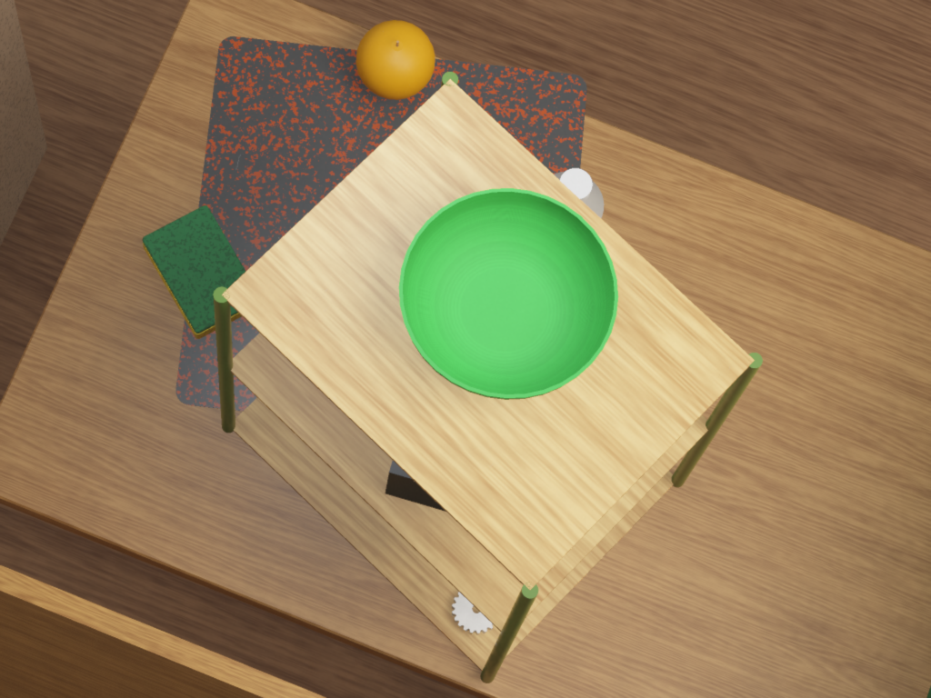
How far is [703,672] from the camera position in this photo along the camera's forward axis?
98.26 inches

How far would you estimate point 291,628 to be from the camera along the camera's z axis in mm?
3293

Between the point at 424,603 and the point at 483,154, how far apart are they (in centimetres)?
51.0

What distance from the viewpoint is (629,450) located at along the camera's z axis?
211.5 cm

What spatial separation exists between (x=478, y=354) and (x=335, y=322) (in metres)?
0.118

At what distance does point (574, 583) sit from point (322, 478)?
0.259 metres

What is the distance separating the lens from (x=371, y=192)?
85.05 inches

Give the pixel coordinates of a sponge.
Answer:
[195, 265]

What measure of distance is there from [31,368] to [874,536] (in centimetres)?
82.4

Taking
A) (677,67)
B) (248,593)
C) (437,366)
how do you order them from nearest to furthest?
(437,366) < (248,593) < (677,67)

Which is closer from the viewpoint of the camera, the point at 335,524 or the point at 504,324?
the point at 504,324

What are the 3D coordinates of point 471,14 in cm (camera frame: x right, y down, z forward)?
(0.8, -44.8, 354.3)

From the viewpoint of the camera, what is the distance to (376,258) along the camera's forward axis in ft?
7.036

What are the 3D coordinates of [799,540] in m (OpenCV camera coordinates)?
(0.320, 0.184, 2.538)

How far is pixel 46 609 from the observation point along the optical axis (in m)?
2.248

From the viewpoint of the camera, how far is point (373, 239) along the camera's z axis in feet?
7.050

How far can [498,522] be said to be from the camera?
2.091 metres

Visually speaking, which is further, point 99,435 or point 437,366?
point 99,435
